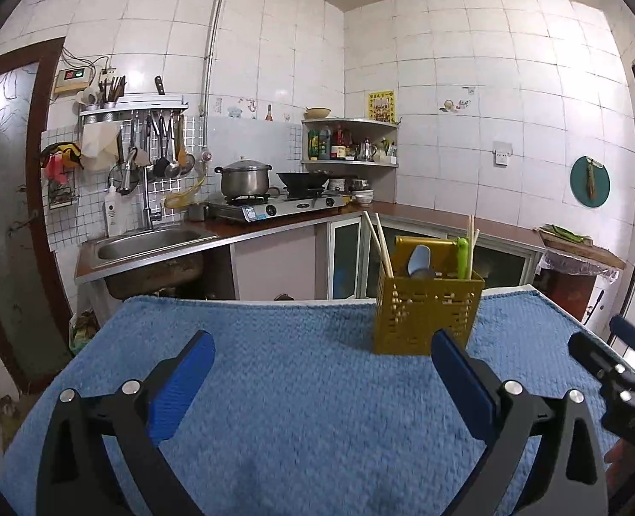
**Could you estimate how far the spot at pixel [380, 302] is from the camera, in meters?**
0.36 meters

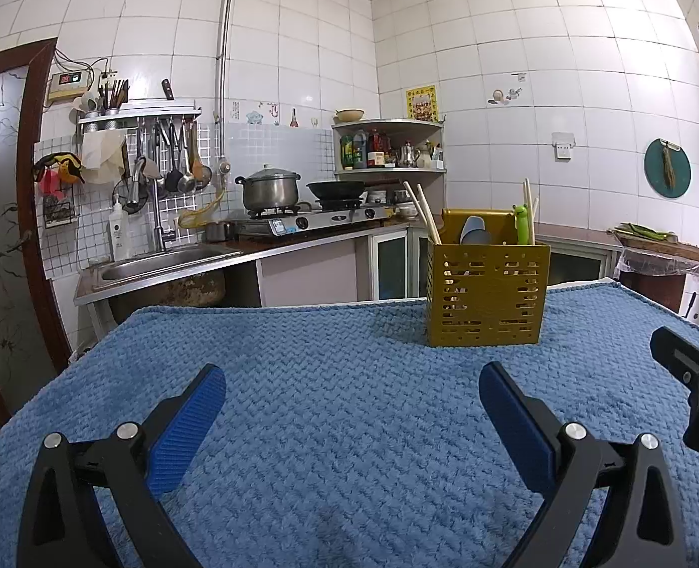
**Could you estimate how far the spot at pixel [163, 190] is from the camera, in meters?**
1.12 meters

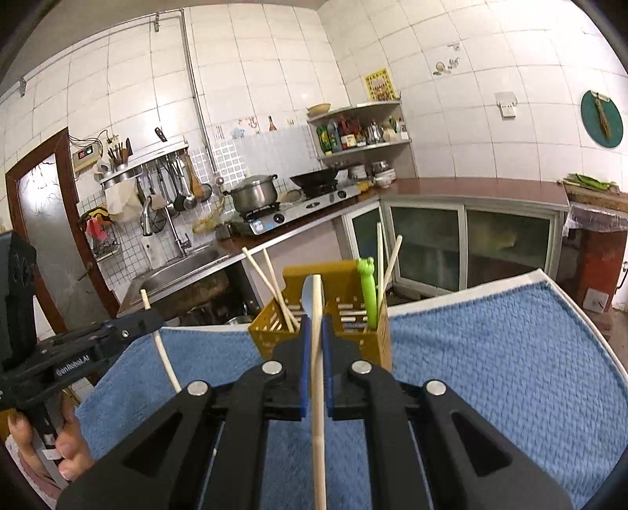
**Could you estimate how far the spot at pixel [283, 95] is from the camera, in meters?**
1.54 meters

